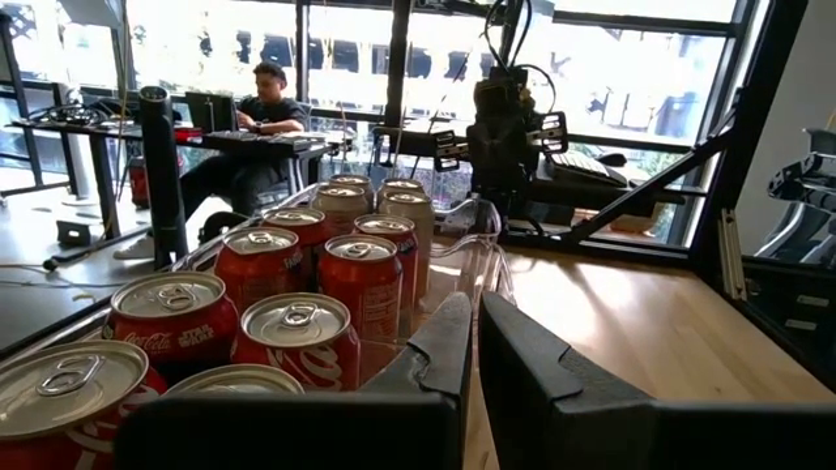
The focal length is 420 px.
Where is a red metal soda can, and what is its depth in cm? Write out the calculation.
Location: (361, 273)
Edge pixels: (320, 283), (399, 290)
Size in pixels = sqrt((399 - 320)^2 + (290 - 283)^2) = 79 px
Real size: about 5.8 cm
Distance from the camera = focal length * real size / size in pixels = 420 * 5.8 / 79 = 30.8 cm
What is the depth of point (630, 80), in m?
3.066
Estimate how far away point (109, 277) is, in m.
2.413
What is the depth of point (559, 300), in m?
0.565
